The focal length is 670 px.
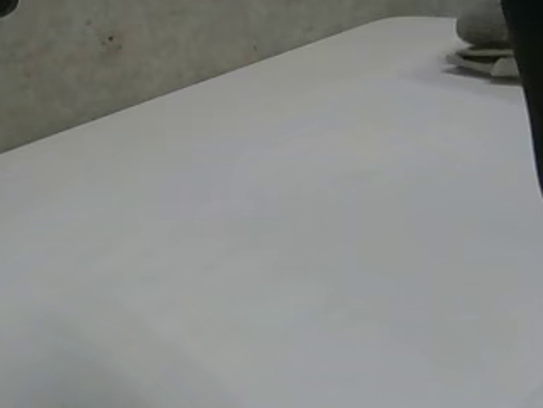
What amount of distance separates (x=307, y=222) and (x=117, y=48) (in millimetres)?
387

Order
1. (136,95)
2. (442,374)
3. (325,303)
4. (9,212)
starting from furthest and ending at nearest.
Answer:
(136,95), (9,212), (325,303), (442,374)

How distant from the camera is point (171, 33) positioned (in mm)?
736

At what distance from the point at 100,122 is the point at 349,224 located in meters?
0.379

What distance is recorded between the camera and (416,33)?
2.689 ft

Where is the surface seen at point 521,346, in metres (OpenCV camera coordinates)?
(0.104, 0.059, 0.284)

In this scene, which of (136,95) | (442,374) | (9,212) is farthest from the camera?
(136,95)

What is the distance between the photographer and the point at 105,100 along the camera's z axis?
0.705 metres

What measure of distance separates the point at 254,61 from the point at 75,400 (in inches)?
23.49

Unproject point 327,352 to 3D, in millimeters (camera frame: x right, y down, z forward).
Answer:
(24, 65, 298)

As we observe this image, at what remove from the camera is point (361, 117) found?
1.866 ft

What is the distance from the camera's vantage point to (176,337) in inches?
12.70

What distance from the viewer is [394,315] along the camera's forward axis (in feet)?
1.033

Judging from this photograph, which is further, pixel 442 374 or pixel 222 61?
pixel 222 61

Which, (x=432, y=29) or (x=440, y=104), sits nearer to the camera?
(x=440, y=104)

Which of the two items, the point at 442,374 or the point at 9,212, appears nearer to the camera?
the point at 442,374

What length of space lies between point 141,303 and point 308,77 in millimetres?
423

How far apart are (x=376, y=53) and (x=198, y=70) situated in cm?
20.8

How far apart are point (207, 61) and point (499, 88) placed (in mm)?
347

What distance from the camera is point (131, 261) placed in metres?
0.398

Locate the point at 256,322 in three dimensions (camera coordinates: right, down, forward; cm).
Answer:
(-0.8, 5.7, 32.5)

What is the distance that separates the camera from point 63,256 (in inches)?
16.45

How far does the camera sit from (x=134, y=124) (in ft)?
2.170
